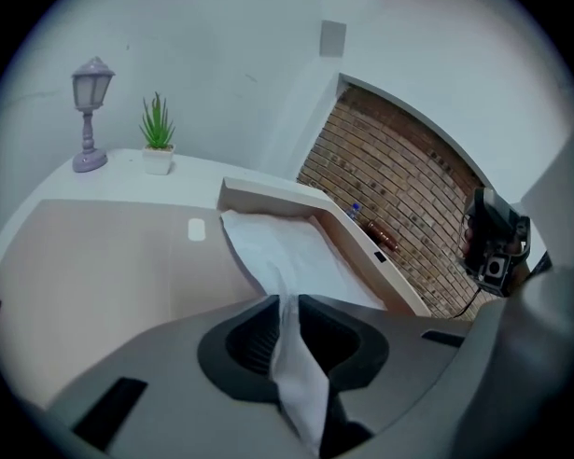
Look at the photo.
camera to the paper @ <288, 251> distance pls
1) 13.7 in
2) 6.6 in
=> 2)
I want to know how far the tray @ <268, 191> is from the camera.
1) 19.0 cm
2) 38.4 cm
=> 1)
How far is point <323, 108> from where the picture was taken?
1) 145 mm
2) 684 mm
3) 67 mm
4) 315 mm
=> 2)
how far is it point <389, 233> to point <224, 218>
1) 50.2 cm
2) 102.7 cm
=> 2)
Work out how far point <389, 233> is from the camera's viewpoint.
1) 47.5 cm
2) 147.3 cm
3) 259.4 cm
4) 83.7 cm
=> 4)
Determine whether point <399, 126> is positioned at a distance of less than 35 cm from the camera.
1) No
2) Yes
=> 1)
